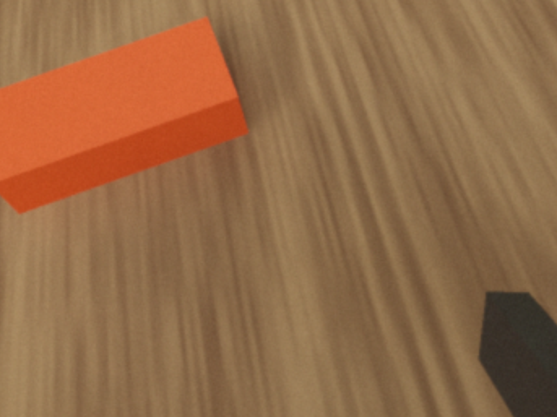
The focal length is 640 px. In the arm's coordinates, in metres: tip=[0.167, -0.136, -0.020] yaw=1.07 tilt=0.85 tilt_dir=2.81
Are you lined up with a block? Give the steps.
Block: at (109, 117)
Going straight down, the gripper lands at: (205, 359)
Gap right in the image ≈ -0.020 m
Gap up in the image ≈ 0.047 m
Image right, in the arm's axes = (cos(yaw), sin(yaw)) = (cos(1.07), sin(1.07)) = (0.480, 0.877)
Image up, in the arm's axes = (-sin(yaw), cos(yaw)) = (-0.877, 0.480)
Move = gap right × image right + gap up × image up = -0.020 × (0.480, 0.877) + 0.047 × (-0.877, 0.480) = (-0.051, 0.005) m
New position = tip + move = (0.167, -0.136) + (-0.051, 0.005) = (0.116, -0.131) m
Length of the move = √((-0.051)² + 0.005²) = 0.051 m
Lined up (within 0.02 m)? 0.051 ≥ 0.02, so no
